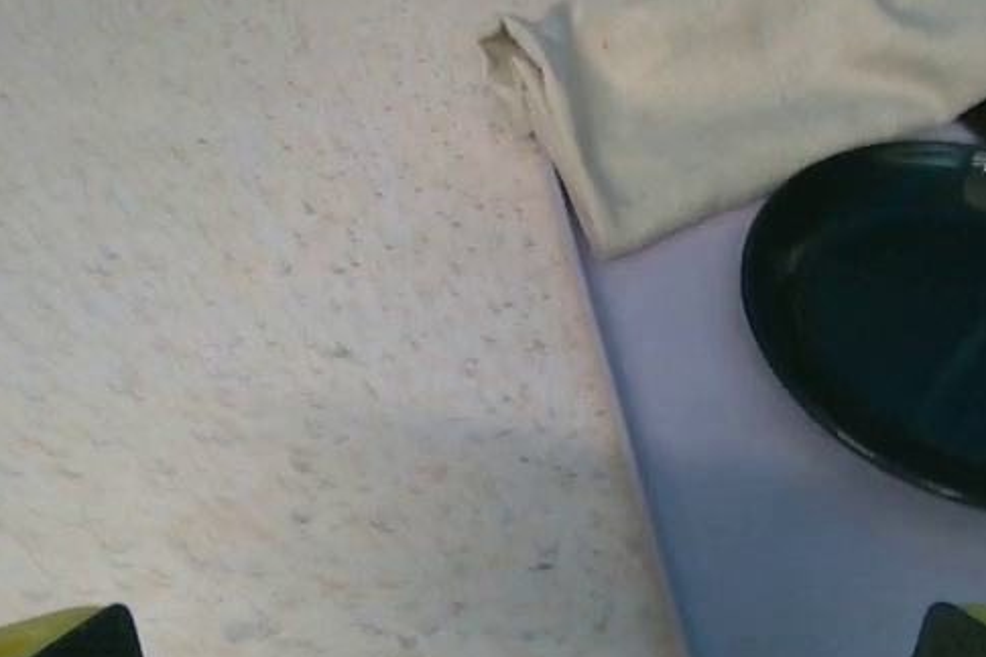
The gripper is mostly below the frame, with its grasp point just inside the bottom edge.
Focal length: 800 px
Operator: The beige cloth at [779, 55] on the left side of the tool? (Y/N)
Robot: N
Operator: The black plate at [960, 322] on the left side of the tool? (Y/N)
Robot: N
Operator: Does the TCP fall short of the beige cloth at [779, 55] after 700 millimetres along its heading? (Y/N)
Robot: N
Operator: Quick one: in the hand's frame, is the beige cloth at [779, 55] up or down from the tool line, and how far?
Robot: 3.8 centimetres up
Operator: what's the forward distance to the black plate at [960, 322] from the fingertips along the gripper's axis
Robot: about 16.0 centimetres
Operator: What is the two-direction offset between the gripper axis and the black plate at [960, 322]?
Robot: 13.8 centimetres right, 3.0 centimetres down
